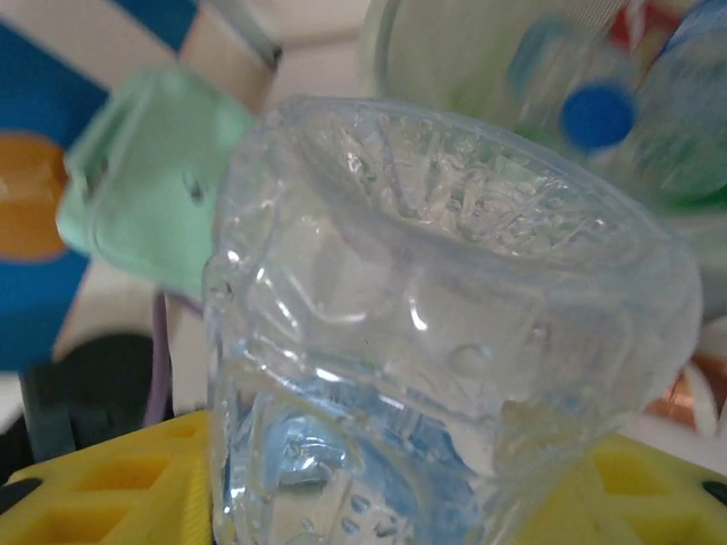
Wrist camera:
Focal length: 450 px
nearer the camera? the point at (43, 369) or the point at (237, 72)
the point at (43, 369)
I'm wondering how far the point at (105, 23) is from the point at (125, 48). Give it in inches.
1.5 inches
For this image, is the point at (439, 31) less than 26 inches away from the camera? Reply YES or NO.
YES
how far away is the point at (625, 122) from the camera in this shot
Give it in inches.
9.0 inches
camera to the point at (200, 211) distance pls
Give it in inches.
23.0 inches
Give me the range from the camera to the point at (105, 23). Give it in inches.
24.1 inches
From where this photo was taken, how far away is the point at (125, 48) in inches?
25.1 inches
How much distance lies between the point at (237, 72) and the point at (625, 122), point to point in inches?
28.8 inches
